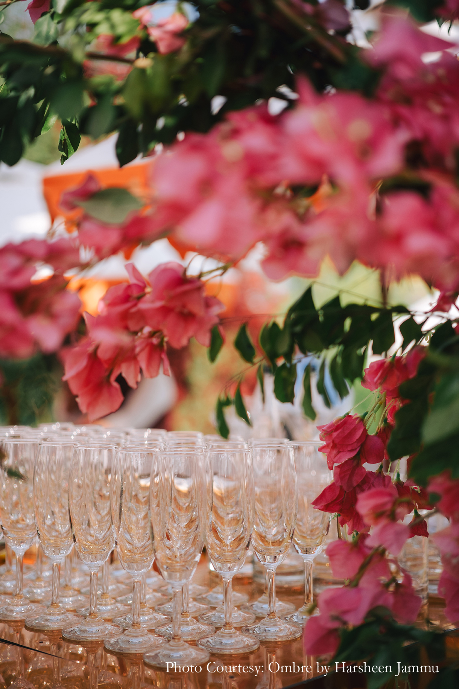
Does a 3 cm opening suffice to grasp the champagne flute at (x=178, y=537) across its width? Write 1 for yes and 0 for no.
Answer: 0
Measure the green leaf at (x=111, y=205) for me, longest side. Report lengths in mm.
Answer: About 38 mm.
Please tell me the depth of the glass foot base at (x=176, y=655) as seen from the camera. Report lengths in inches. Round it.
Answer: About 37 in.
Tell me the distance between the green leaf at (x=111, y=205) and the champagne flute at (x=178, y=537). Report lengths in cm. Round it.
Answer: About 47 cm.
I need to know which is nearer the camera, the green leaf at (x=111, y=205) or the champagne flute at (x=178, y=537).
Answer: The green leaf.
